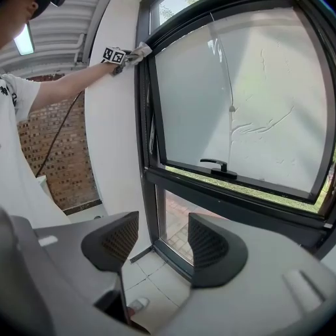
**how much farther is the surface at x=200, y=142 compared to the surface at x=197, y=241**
36.7 centimetres farther.

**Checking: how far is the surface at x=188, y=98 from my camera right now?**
It's about 40.3 centimetres away.

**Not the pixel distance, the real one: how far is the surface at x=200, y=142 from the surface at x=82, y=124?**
Straight line: 163.9 centimetres.

